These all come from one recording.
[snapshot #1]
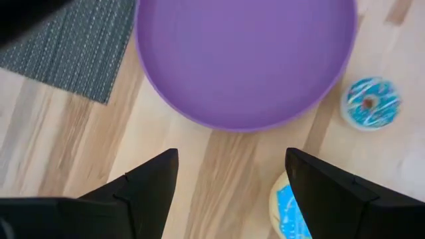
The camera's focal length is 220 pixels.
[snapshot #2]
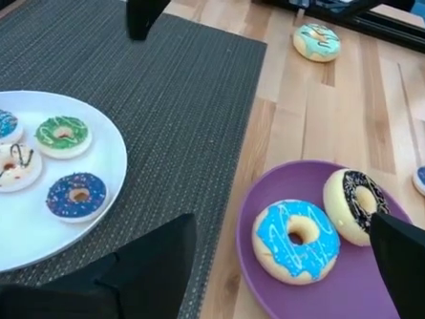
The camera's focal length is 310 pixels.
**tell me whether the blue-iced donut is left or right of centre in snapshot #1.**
Right.

